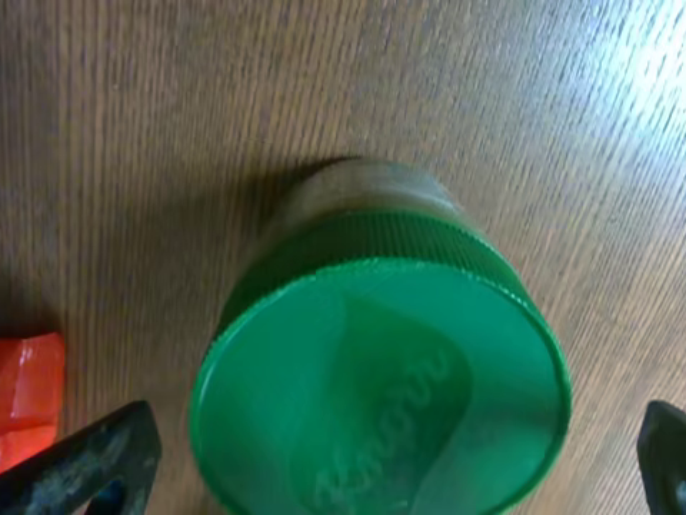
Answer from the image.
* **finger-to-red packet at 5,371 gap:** 13.2cm
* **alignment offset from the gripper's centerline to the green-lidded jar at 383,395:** left 0.3cm and up 1.8cm
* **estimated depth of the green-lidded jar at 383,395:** 7.8cm
